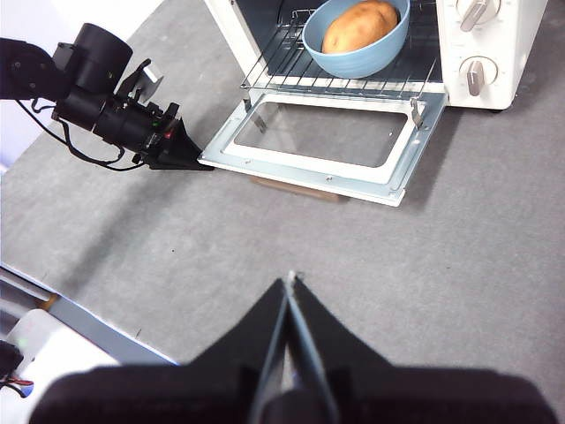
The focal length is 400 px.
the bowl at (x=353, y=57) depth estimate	0.416 meters
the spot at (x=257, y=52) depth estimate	0.573 meters
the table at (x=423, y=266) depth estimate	0.404 meters
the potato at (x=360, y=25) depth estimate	0.432 meters
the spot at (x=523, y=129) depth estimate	0.450 meters
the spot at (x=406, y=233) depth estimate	0.431 meters
